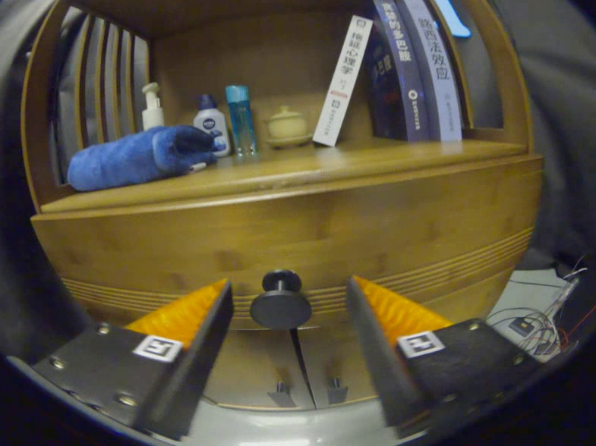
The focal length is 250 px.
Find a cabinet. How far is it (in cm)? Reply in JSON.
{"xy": [103, 285], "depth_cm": 17.1}
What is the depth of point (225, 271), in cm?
16.7
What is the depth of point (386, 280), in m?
0.170
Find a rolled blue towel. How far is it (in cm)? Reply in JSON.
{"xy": [137, 156], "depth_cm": 21.7}
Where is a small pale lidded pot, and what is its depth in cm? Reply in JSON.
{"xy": [286, 126], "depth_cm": 39.3}
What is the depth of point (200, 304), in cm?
11.1
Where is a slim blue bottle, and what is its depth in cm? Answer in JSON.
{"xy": [241, 120], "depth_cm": 41.8}
